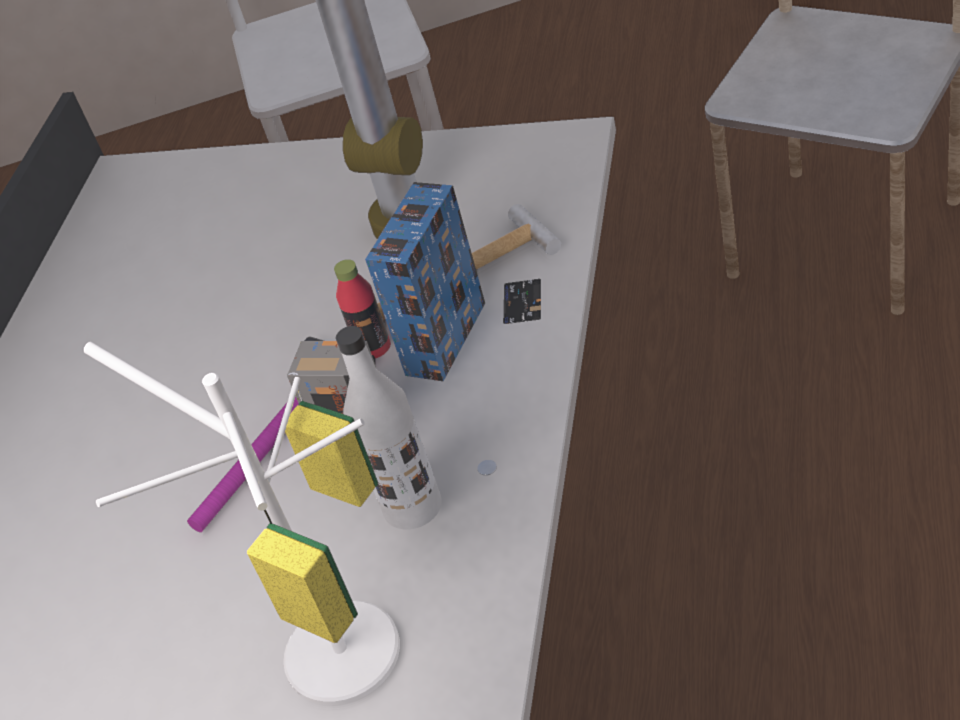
Query: What depth would a depth sensor at the camera report for the coin at pixel (487, 467)?
Result: 1.80 meters
Query: Can you tell me whether the box at pixel (426, 280) or the sponge at pixel (335, 461) is closer to the camera?
Result: The sponge
Query: Would you say point (339, 674) sits under 3.2 meters away from the camera? Return a boolean.
Result: True
Query: Between point (290, 618) and point (347, 91), how much farther out is the latter?
Result: 0.70 meters
Query: Can you tell how far point (383, 218) is from the camera?
Result: 2.16 meters
Query: Is point (342, 649) further back in the scene than point (527, 312)? Return a boolean.
Result: False
Query: i need the depth for point (708, 449)
Result: 2.88 meters
